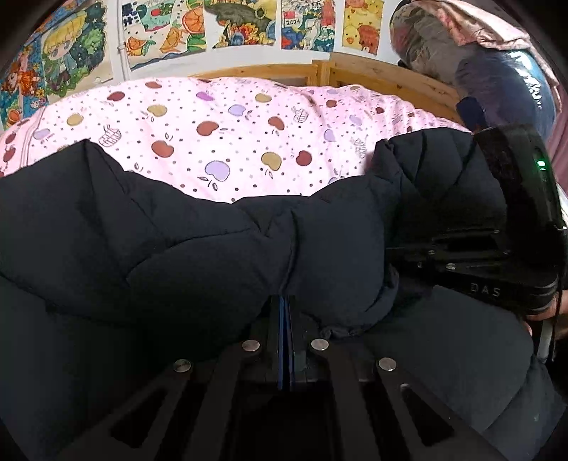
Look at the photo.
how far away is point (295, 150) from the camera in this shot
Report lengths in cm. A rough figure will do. 18
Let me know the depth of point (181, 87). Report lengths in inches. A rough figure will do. 7
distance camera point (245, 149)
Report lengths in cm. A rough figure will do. 16
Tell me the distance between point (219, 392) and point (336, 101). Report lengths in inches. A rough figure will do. 12
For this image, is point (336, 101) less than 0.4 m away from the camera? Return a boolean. true
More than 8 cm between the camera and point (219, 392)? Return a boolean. false
